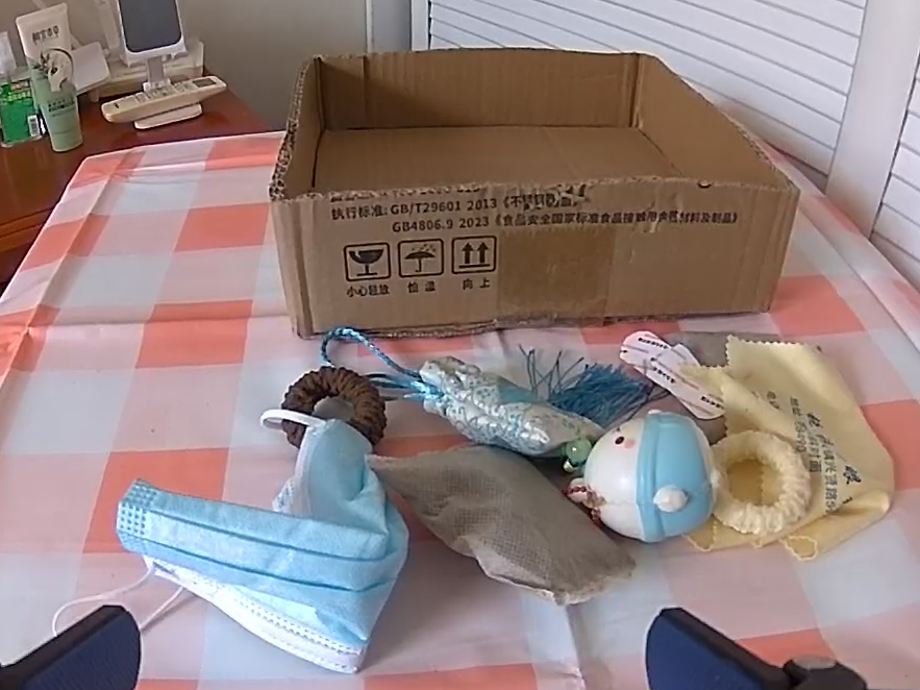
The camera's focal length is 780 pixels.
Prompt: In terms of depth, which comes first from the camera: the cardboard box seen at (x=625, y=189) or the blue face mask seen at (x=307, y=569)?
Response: Should be the blue face mask.

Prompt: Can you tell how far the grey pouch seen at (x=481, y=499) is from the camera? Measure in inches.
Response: It's roughly 10.5 in from the lens.

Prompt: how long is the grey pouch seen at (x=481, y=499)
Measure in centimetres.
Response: Approximately 7.7 cm.

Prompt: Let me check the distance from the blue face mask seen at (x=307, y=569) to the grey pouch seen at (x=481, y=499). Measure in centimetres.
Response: About 6.9 cm.

